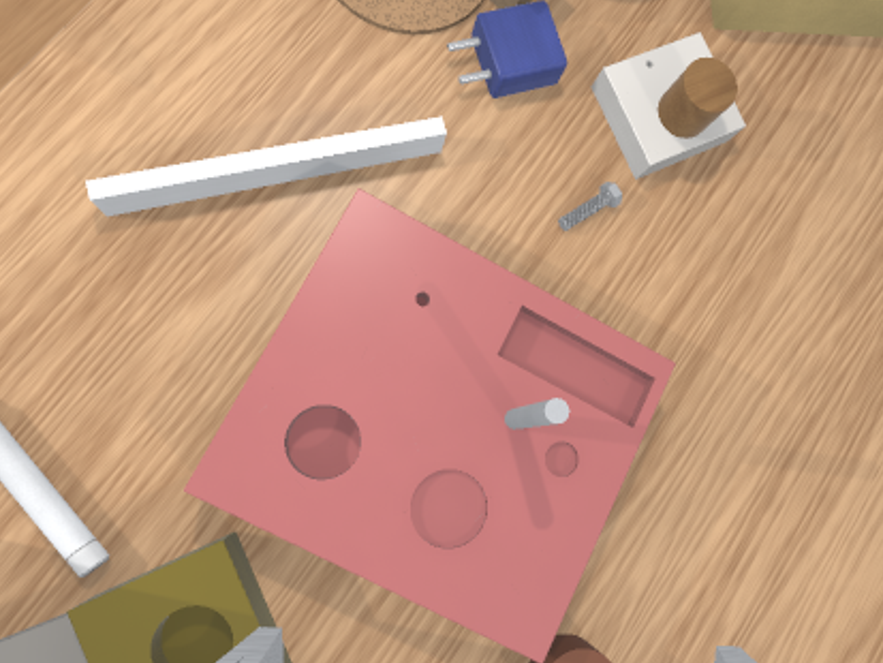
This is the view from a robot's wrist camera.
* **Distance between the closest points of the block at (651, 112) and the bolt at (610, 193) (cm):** 2
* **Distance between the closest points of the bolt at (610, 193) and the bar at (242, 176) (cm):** 7
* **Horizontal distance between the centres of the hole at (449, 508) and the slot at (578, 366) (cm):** 9
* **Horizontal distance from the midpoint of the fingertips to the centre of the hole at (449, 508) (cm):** 2
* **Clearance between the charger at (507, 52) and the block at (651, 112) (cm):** 2
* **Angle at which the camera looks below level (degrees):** 78
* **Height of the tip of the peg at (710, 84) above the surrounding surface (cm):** 3
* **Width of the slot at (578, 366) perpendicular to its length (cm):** 3
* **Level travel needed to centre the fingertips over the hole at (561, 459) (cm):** 8
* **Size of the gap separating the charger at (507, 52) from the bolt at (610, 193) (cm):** 6
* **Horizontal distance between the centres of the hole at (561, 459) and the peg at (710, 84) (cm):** 20
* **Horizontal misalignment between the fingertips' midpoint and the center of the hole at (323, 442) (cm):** 5
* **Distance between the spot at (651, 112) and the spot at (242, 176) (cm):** 22
